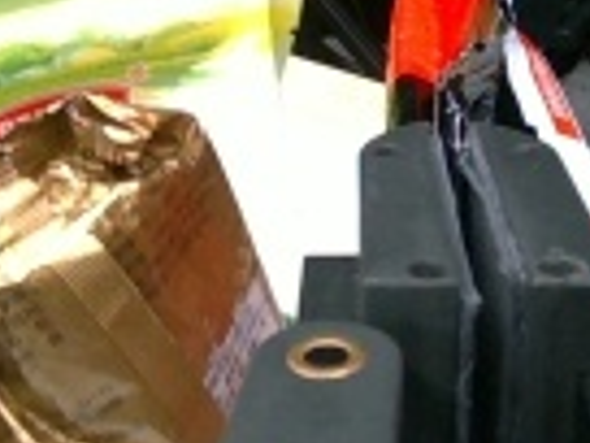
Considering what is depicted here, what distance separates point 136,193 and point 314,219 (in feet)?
0.844

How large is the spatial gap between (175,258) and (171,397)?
26mm

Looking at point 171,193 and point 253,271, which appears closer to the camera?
point 171,193

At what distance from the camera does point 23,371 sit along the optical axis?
17.3 cm

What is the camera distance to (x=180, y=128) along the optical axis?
7.47 inches

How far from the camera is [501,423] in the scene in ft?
0.266

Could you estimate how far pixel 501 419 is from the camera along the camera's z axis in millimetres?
81

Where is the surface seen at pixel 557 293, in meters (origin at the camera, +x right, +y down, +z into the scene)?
(0.021, 0.006, 0.076)

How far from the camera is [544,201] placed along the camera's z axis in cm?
8.9

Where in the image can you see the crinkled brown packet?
[45,297]

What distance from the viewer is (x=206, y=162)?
0.192 metres

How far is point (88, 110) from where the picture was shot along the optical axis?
18.3cm

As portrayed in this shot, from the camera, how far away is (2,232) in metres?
0.168

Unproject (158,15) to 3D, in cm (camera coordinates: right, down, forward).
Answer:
(-3.6, -5.5, 24.8)

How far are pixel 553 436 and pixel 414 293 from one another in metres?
0.017

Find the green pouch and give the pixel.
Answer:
[10, 19]
